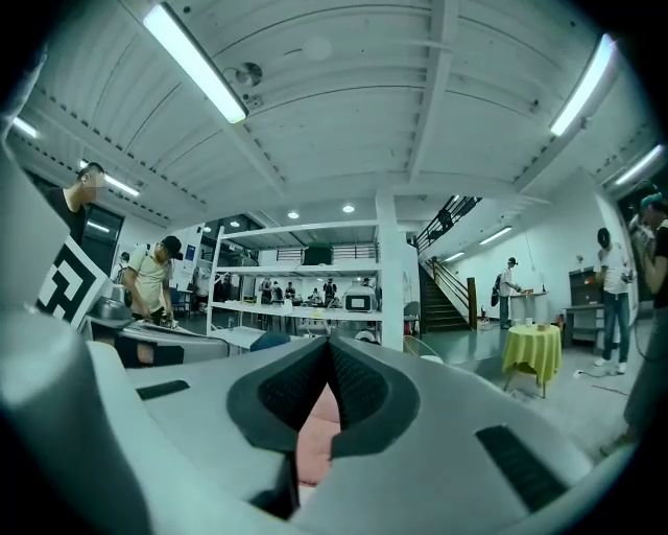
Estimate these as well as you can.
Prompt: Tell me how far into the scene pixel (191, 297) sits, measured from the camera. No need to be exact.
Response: around 3.6 m

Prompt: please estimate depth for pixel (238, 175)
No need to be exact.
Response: around 2.0 m

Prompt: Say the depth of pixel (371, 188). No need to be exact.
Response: around 2.1 m

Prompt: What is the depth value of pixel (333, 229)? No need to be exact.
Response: around 1.5 m

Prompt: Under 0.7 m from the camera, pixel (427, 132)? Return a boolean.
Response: false

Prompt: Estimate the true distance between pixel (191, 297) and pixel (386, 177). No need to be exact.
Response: around 5.5 m

